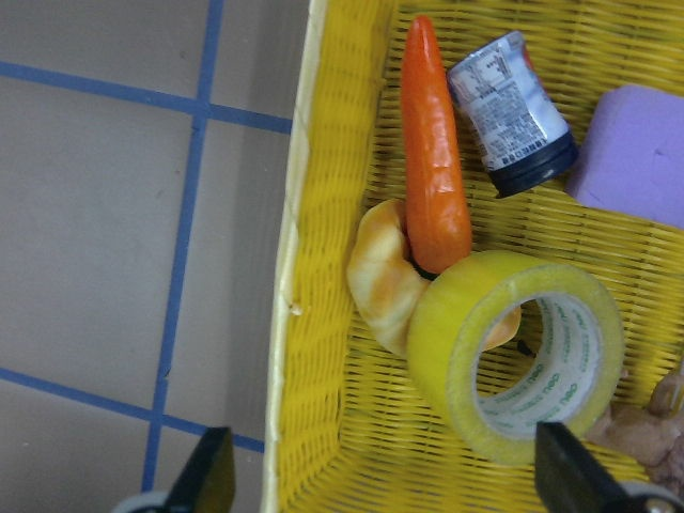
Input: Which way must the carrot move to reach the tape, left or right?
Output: Right
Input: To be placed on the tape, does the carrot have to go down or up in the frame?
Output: Down
